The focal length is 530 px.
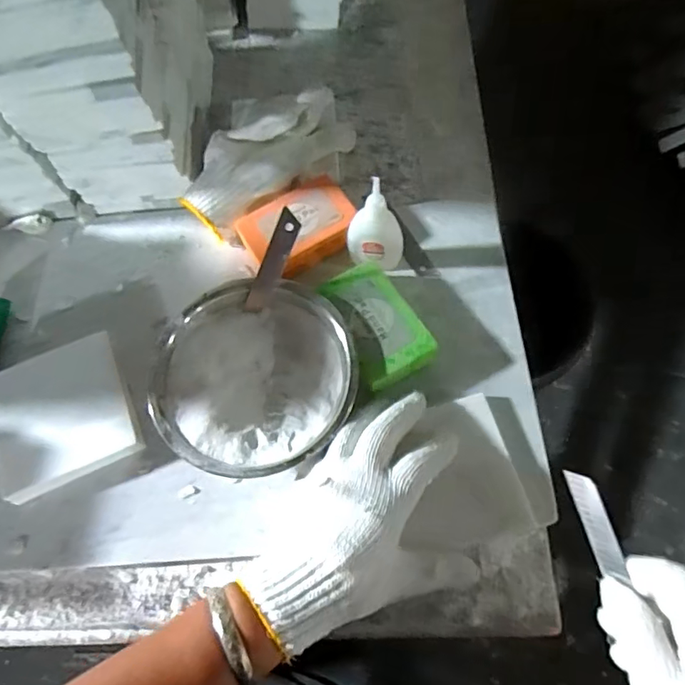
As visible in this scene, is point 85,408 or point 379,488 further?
point 85,408

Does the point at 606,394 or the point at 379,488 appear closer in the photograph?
the point at 379,488

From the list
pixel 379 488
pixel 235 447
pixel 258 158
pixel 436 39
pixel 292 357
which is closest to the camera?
pixel 379 488

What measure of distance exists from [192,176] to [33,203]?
146mm

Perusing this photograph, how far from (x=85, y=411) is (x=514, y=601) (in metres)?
0.342

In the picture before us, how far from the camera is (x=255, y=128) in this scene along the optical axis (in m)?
0.452

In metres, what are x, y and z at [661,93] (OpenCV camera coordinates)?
(0.783, -0.612, 1.298)

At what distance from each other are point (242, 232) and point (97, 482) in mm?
229

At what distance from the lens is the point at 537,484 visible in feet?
1.262

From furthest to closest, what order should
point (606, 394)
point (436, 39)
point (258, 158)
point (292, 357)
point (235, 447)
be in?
point (606, 394) → point (436, 39) → point (258, 158) → point (292, 357) → point (235, 447)

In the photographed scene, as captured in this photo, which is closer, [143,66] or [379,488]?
[379,488]

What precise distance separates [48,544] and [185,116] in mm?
364

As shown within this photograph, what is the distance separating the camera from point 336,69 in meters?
0.560

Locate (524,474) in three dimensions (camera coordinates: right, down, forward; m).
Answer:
(0.133, 0.097, 0.388)

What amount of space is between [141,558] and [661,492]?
3.658 ft

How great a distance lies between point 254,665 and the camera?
300 mm

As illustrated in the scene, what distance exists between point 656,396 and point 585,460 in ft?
0.856

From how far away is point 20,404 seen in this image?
0.406m

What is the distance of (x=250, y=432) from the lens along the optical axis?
0.376 meters

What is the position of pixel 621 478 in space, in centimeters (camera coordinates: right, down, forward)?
(59.7, 29.0, 113.1)

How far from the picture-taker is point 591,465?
111.3cm

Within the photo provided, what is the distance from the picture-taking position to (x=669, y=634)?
0.298m

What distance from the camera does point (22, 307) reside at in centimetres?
46.1
